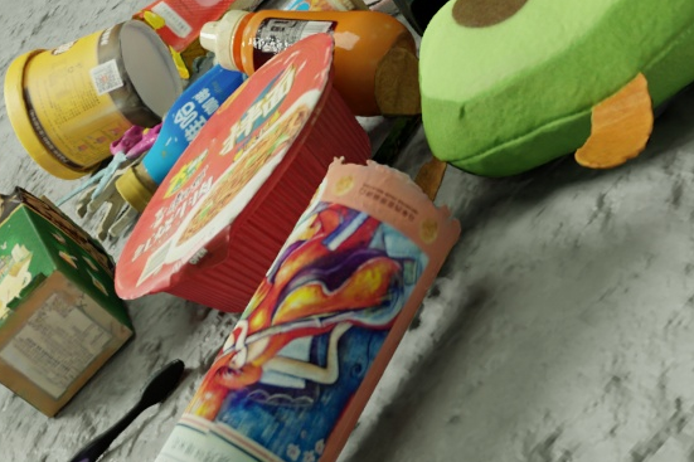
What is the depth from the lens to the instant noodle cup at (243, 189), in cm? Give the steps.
Edges: (333, 36), (118, 294)
True size across the line of sight ≈ 19.5 cm
Apparent size = √((333 - 118)² + (294 - 36)²) = 336 px
Focal length ≈ 1160 px
Depth = focal length · true size / apparent size = 1160 · 19.5 / 336 = 67.3 cm
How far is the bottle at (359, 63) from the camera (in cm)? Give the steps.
Edges: (202, 48), (416, 48)
True size across the line of sight ≈ 13.9 cm
Apparent size = 416 - 202 = 214 px
Depth = focal length · true size / apparent size = 1160 · 13.9 / 214 = 75.3 cm
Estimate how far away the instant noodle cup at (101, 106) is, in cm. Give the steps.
Edges: (12, 128), (176, 61)
True size across the line of sight ≈ 15.2 cm
Apparent size = √((176 - 12)² + (128 - 61)²) = 177 px
Depth = focal length · true size / apparent size = 1160 · 15.2 / 177 = 99.6 cm
